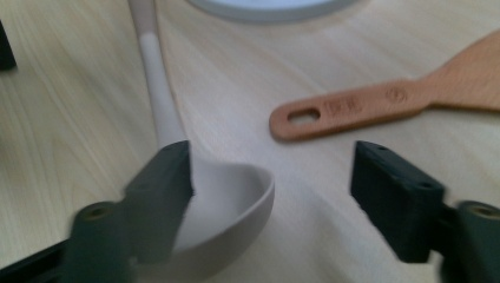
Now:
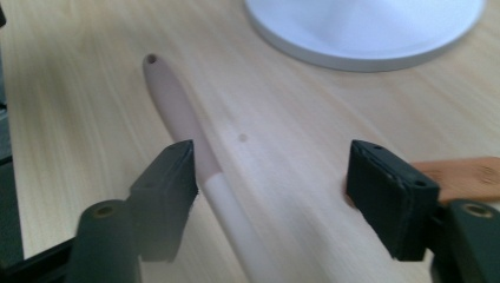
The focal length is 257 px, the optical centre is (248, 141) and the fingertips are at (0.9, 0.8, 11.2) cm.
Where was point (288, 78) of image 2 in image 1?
[216, 36]
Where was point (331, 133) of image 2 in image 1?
[263, 84]
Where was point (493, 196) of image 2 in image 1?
[402, 112]
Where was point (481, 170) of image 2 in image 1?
[393, 90]
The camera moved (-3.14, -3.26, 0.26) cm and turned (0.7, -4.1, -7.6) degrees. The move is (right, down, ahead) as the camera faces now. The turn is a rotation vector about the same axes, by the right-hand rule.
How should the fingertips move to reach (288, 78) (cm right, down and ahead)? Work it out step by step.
In image 1: (216, 36)
Lens distortion: small
Without the rotation = (216, 36) rotated by (-0.7, 4.1, 7.6) degrees = (248, 38)
Disparity in x = 248 - 288 = -40 px
Pixels from centre = 248 - 248 = 0 px
Depth = (focal length · move right - pixels from centre · move ahead) / disparity = (257 · (-3.14) - 0 · 0.26) / (-40) = (-806.98 - 0) / (-40) = -806.98 / (-40) = 20.2 cm
Right of the camera = (x - centre x) · depth / focal length = (288 - 248) · 20.2 / 257 = 3.1 cm
Down from the camera = (y - centre y) · depth / focal length = (78 - 141) · 20.2 / 257 = -5.0 cm
From the fingertips = (right, down, depth) - fingertips = (3.1, -5.0, 20.2) - (0.9, 0.8, 11.2) = (2.2, -5.8, 9.0) cm
Is that point where the fingertips would close? no
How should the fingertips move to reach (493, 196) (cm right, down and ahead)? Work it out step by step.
In image 1: (402, 112)
Lens distortion: small
Without the rotation = (402, 112) rotated by (-0.7, 4.1, 7.6) degrees = (430, 137)
Disparity in x = 430 - 493 = -63 px
Pixels from centre = 430 - 248 = 182 px
Depth = (focal length · move right - pixels from centre · move ahead) / disparity = (257 · (-3.14) - 182 · 0.26) / (-63) = (-806.98 - 47.32) / (-63) = -854.3 / (-63) = 13.6 cm
Right of the camera = (x - centre x) · depth / focal length = (493 - 248) · 13.6 / 257 = 13.0 cm
Down from the camera = (y - centre y) · depth / focal length = (196 - 141) · 13.6 / 257 = 2.9 cm
From the fingertips = (right, down, depth) - fingertips = (13.0, 2.9, 13.6) - (0.9, 0.8, 11.2) = (12.1, 2.1, 2.4) cm
Is that point where the fingertips would close? no
